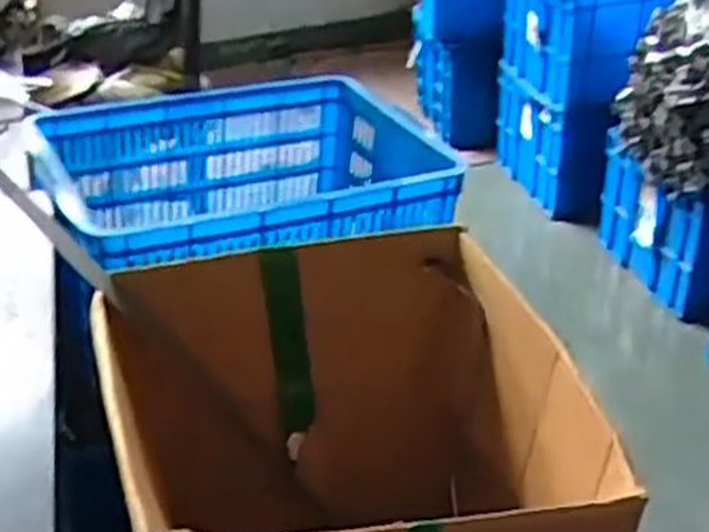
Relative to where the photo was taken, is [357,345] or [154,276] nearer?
[154,276]

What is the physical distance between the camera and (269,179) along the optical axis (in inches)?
76.98

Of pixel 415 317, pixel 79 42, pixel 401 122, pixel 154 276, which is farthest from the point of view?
pixel 79 42

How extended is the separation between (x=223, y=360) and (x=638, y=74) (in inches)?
57.44

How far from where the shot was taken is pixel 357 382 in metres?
1.336

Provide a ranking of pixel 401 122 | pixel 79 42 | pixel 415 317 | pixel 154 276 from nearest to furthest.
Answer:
pixel 154 276 < pixel 415 317 < pixel 401 122 < pixel 79 42

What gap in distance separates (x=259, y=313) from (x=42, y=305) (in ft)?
0.919

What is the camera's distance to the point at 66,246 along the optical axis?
1.154m

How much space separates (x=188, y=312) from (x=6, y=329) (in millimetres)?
230

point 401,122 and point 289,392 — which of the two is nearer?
point 289,392

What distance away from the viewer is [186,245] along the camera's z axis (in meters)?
1.319

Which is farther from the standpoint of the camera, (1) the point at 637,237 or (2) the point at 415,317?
(1) the point at 637,237

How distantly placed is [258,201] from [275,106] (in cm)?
25.3

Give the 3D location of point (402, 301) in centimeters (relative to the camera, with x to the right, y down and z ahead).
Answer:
(6.3, 4.8, 127.0)

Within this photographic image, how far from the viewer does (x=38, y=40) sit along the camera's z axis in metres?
2.418

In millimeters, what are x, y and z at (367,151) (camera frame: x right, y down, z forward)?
(24, -222, 1892)

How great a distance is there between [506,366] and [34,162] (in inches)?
31.94

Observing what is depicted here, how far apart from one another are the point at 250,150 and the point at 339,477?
0.736m

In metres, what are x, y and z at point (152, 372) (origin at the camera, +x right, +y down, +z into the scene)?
(-0.270, 0.142, 1.250)

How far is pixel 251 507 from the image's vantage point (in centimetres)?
136.9

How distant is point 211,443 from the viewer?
1.327 m

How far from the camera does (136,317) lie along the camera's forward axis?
119.7 cm

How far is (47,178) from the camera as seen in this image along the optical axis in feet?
4.874
